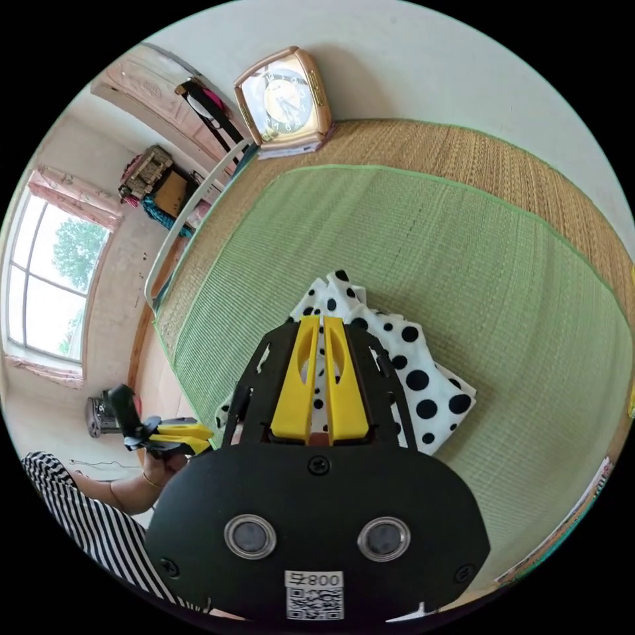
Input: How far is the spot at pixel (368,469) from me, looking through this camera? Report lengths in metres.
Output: Around 0.043 m.
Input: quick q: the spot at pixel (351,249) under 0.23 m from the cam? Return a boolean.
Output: false
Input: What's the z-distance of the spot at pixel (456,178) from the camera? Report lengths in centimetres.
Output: The depth is 23.4 cm.
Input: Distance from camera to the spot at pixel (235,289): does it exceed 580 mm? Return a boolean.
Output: false
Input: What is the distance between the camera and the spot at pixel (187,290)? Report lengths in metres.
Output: It's roughly 0.536 m from the lens.
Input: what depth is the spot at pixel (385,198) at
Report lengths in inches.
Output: I'd estimate 11.6 in.
